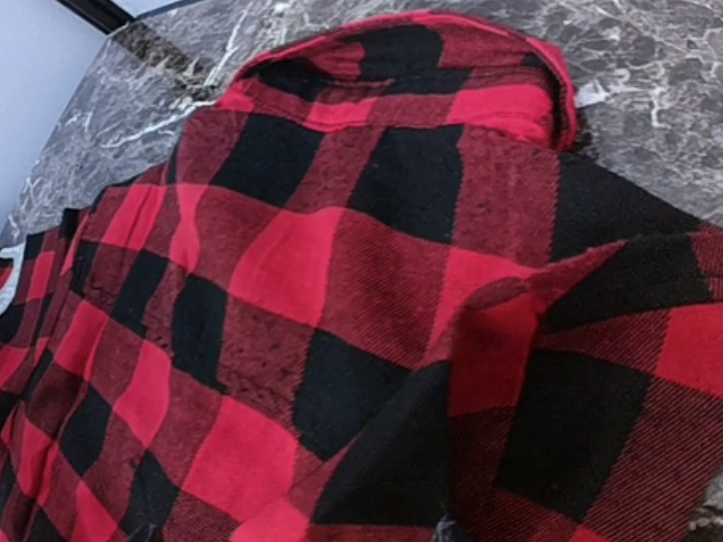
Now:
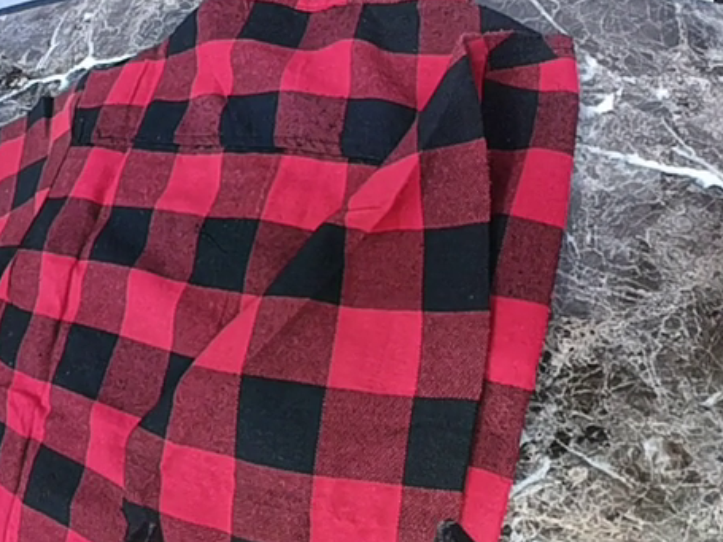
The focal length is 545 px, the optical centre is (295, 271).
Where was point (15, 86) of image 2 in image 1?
[175, 109]
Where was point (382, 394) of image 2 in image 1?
out of view
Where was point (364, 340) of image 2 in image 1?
out of view
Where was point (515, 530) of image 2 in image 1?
out of view
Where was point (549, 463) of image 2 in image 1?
out of view
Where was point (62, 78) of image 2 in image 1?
hidden
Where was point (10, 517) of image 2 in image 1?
out of view
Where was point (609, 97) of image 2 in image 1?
out of view
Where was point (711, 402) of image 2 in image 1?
out of view
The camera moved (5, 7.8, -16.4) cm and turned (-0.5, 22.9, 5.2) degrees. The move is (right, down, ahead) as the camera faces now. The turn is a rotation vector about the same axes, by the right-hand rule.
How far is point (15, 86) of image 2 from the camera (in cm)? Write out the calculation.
In image 1: (175, 109)
Lens distortion: too large to triangulate
Depth: about 44.1 cm
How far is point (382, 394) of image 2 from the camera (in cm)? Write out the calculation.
In image 1: out of view, so can't triangulate
Depth: about 23.1 cm
